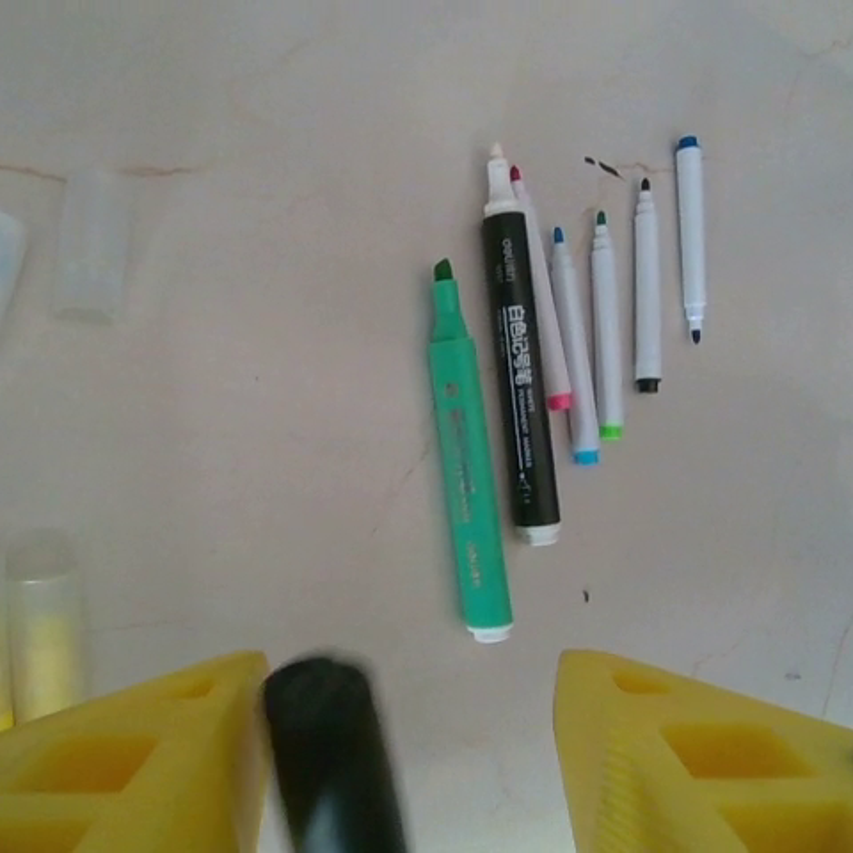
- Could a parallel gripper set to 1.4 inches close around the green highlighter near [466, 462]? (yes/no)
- Yes.
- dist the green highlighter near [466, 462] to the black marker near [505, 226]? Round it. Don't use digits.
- Three inches.
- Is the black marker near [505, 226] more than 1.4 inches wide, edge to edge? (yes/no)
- No.
